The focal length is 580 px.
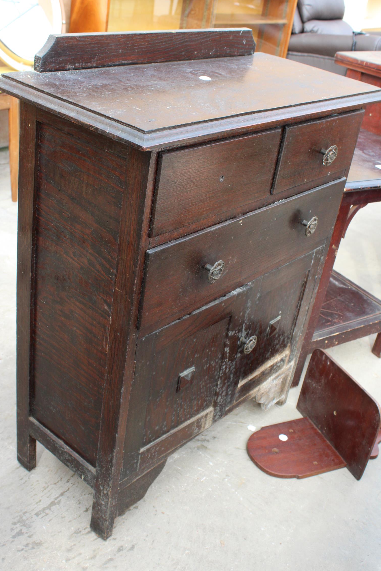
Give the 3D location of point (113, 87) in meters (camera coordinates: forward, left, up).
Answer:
(1.14, 0.15, 0.39)

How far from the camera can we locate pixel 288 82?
55.9 inches

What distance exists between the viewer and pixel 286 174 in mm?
1337

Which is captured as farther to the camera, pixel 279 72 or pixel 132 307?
pixel 279 72

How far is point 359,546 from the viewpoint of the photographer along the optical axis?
153cm

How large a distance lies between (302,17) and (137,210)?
4755 millimetres

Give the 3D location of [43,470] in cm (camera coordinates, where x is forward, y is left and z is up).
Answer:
(158, 40, -51)

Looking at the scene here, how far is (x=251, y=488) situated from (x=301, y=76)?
1.14m

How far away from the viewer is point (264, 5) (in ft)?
14.3

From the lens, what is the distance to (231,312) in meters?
1.41

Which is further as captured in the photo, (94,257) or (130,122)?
(94,257)

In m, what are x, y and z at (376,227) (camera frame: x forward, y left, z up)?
(3.40, -1.10, 0.34)

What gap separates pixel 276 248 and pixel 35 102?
0.69 metres

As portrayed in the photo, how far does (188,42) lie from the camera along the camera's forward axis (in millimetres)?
1428

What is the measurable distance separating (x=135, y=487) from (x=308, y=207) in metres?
0.83

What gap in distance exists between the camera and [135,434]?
130 centimetres

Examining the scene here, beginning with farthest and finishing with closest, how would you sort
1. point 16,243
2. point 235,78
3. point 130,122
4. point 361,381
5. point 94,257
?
point 16,243 > point 361,381 > point 235,78 > point 94,257 > point 130,122

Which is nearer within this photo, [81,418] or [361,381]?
[81,418]

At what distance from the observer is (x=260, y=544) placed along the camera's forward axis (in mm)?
1488

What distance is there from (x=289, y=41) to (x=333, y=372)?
3.85 meters

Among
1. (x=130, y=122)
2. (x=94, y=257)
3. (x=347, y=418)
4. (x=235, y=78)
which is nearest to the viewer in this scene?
(x=130, y=122)

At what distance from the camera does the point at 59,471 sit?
5.20 feet

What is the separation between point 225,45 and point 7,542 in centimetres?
138
